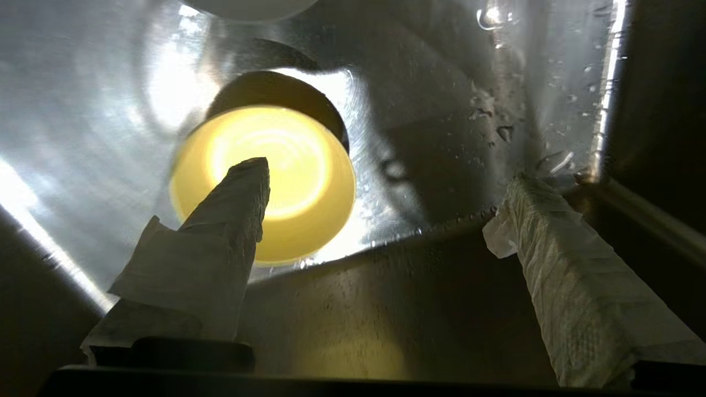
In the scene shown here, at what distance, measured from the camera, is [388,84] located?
27.2cm

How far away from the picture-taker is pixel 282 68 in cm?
25.8

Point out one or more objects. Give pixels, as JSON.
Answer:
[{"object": "yellow bowl", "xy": [287, 187]}]

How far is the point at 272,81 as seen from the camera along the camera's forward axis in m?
0.26

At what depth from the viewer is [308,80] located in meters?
0.26

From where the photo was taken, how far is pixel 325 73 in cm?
26.3

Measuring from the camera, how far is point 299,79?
10.29 inches

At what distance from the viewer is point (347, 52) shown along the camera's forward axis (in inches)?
10.15

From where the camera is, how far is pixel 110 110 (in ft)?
0.82
